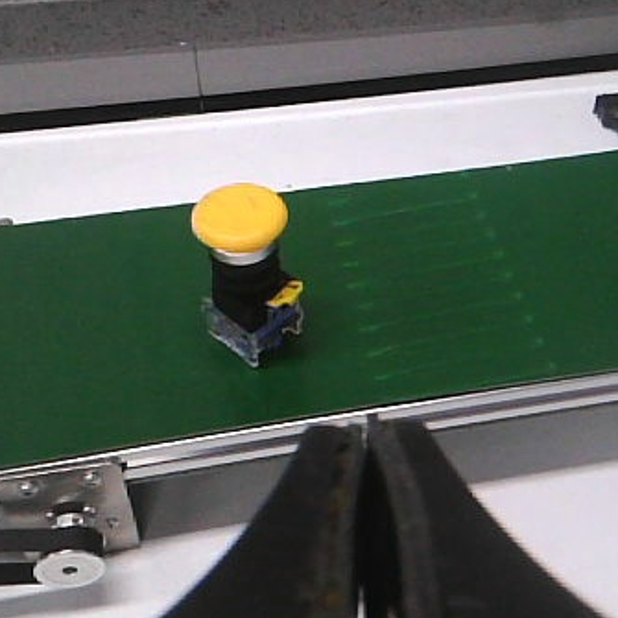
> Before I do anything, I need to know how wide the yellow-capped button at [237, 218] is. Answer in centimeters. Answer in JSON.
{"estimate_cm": 3.7}
